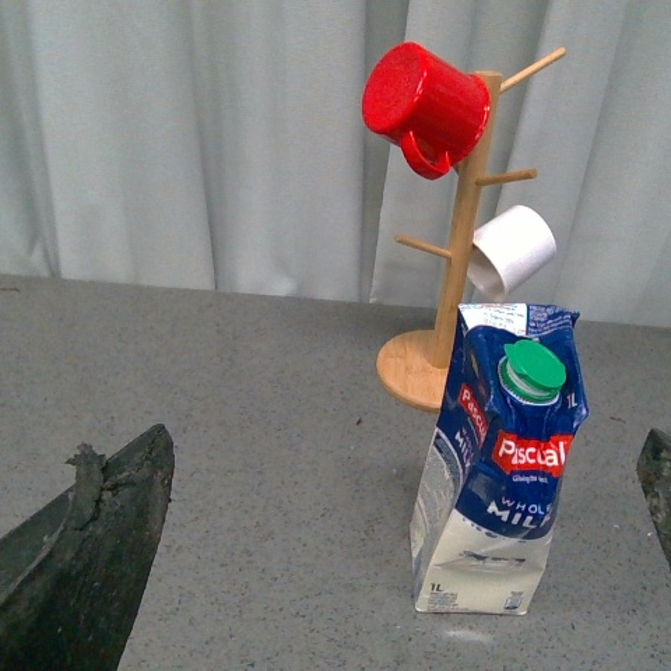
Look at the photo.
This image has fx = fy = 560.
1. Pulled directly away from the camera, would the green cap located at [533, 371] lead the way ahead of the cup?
No.
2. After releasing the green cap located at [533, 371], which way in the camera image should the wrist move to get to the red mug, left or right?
Left.
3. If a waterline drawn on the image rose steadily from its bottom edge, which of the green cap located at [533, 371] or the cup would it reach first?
The green cap.
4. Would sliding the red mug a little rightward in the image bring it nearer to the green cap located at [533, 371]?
Yes.
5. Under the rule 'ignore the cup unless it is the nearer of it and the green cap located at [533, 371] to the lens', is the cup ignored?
Yes.
